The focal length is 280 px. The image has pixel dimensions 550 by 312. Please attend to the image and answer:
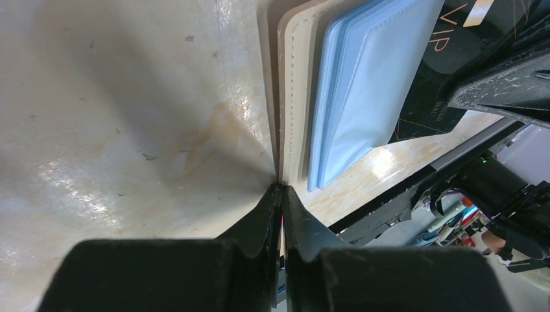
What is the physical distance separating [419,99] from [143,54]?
0.437 ft

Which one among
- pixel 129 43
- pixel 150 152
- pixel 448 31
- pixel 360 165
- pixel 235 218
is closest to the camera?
pixel 129 43

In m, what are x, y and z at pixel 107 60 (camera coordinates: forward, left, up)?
(0.064, 0.040, 0.022)

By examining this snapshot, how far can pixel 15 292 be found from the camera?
101 mm

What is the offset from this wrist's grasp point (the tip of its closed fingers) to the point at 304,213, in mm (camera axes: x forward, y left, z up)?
(-46, -9, -2)

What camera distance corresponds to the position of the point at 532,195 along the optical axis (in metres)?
0.330

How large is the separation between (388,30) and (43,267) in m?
0.146

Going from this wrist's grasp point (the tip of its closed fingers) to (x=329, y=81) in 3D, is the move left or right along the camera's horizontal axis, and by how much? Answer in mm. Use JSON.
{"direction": "right", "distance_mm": 18}

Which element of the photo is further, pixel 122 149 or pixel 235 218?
pixel 235 218

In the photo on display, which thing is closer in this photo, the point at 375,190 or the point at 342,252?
the point at 342,252

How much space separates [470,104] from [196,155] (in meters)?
0.140

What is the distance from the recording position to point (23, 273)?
97mm

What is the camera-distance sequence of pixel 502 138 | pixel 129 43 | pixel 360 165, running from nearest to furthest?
pixel 129 43 < pixel 360 165 < pixel 502 138

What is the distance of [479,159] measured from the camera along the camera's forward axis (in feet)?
1.198

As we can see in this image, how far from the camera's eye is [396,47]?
0.337 feet

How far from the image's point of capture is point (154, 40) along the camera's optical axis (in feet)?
0.217

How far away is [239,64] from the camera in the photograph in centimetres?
8.4

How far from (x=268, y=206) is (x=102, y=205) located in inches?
2.28

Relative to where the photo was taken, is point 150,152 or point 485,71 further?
point 485,71

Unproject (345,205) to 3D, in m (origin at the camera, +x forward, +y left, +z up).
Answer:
(0.241, -0.056, -0.042)

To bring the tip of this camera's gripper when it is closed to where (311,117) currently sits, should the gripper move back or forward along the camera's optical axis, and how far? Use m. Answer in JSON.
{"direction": "back", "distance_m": 0.033}

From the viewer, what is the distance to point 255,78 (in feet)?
0.297

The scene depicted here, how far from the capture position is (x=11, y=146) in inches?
2.59

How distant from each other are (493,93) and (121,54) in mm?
163

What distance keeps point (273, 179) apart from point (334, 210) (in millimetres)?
112

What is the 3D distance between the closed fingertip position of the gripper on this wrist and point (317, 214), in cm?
8.1

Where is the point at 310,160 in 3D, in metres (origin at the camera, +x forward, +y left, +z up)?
(0.134, -0.015, -0.002)
